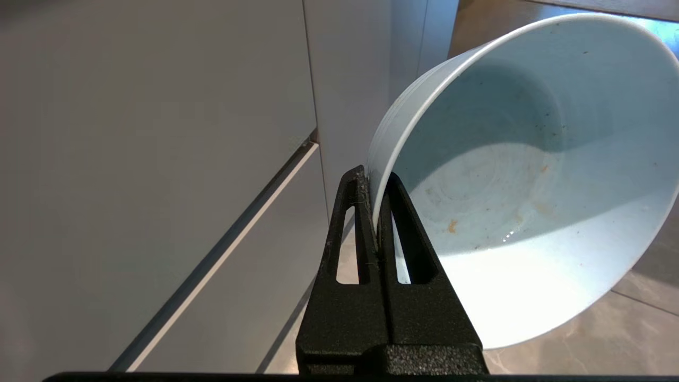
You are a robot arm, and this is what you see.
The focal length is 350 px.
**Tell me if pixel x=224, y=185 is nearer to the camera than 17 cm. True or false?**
false

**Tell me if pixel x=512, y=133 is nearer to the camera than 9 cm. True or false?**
false

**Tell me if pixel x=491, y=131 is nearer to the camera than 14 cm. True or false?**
false

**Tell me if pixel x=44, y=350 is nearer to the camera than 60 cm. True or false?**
true

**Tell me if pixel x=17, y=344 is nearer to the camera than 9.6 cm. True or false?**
false

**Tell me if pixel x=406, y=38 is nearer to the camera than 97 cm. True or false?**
true

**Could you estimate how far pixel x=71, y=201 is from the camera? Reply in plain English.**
Approximately 22.9 cm.

